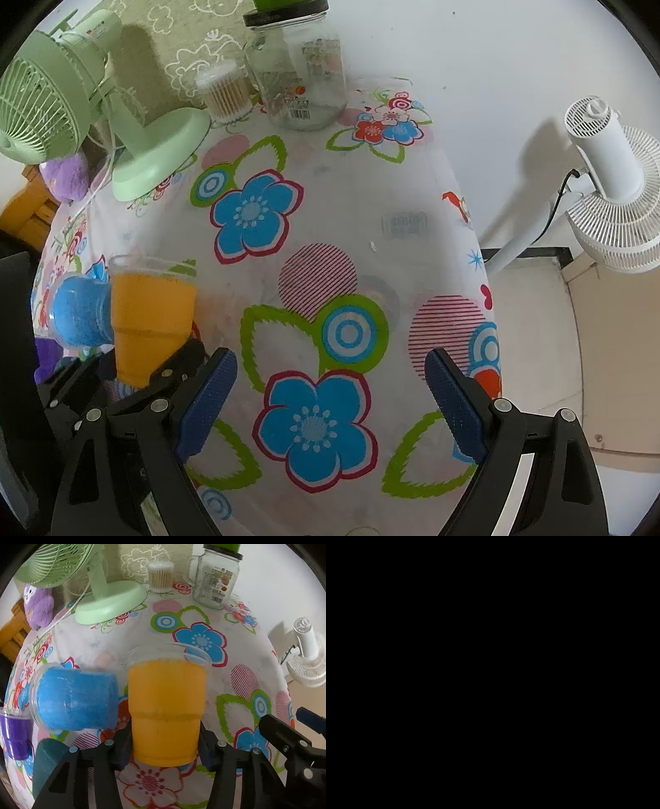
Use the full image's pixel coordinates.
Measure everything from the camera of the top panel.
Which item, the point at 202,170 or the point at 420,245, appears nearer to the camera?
the point at 420,245

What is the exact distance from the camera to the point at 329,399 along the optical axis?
0.480 feet

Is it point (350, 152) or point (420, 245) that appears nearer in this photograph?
point (420, 245)

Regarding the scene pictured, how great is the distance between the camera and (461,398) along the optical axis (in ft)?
0.24

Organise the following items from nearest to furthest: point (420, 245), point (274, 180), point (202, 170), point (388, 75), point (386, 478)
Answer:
point (386, 478)
point (420, 245)
point (274, 180)
point (202, 170)
point (388, 75)

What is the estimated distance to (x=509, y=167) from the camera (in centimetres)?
43.8

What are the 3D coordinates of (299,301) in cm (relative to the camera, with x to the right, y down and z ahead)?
(-2.1, 2.2, 17.4)

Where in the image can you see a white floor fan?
(613, 194)

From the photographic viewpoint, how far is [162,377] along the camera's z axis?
11.2cm

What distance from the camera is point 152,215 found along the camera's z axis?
0.23 metres

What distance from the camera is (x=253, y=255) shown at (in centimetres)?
19.3

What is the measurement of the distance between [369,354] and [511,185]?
1.931ft

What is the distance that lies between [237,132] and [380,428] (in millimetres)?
325

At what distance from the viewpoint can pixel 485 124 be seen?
0.35 meters

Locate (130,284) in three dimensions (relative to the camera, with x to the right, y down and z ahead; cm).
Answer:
(-12.1, 0.8, 12.3)

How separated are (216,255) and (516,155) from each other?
573 mm

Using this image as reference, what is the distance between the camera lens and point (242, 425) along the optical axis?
0.14 meters

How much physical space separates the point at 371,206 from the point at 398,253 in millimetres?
46
